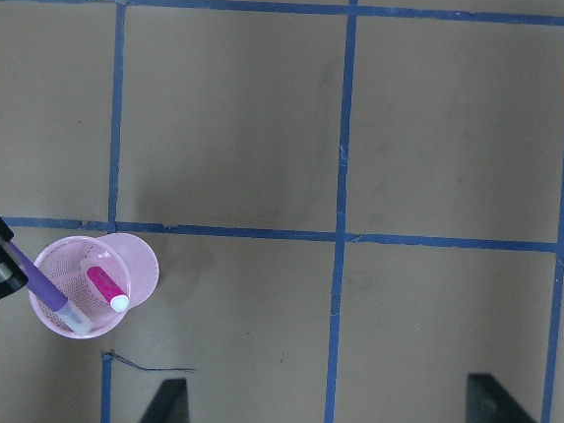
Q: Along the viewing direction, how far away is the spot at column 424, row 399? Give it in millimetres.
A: 496 millimetres
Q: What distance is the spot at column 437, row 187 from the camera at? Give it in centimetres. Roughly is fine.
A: 49 centimetres
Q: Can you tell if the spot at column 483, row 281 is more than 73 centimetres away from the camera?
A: No
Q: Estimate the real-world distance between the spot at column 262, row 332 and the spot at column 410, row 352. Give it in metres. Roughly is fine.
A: 0.16 metres
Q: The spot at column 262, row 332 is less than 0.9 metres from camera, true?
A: Yes
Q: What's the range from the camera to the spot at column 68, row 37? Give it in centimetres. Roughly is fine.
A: 49 centimetres
